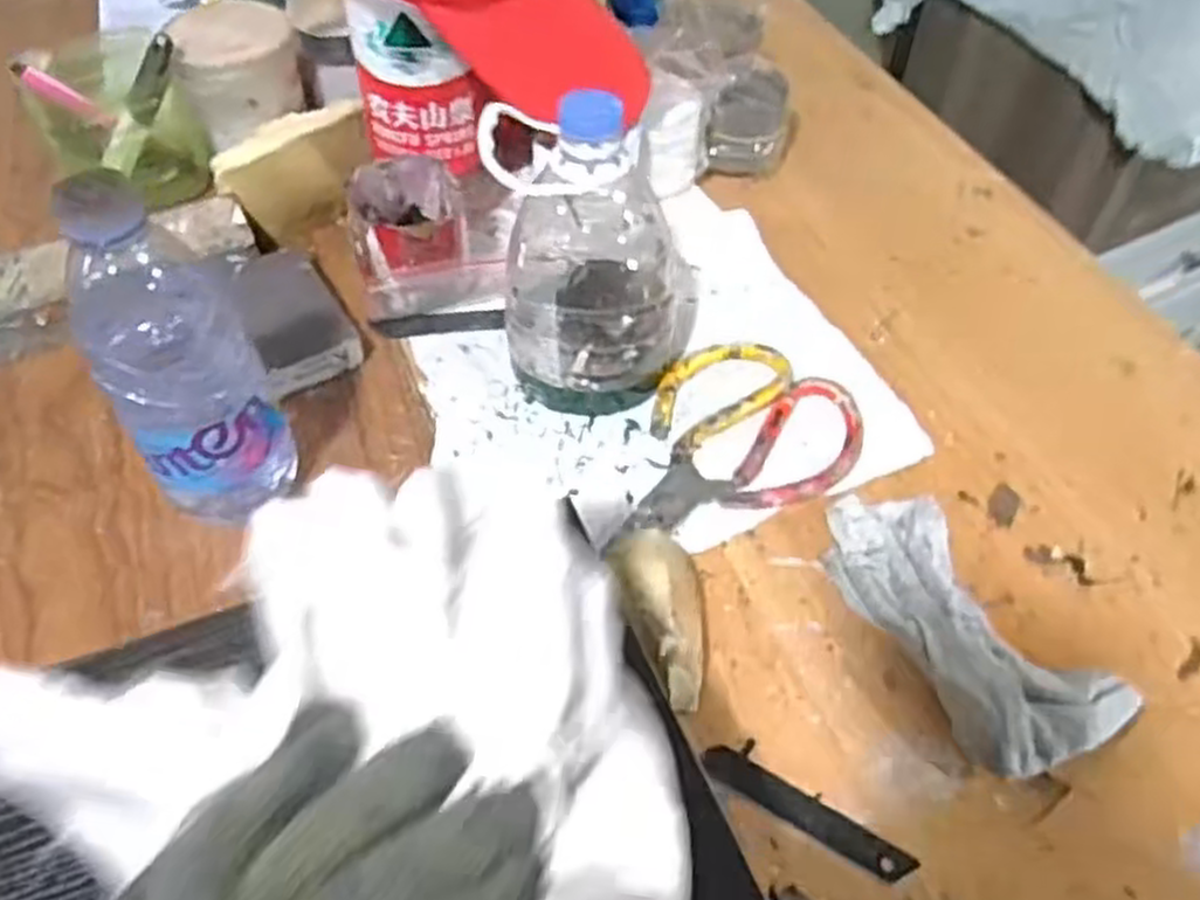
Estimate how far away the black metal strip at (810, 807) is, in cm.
40.2
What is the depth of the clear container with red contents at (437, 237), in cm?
58.5
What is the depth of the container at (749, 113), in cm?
66.3
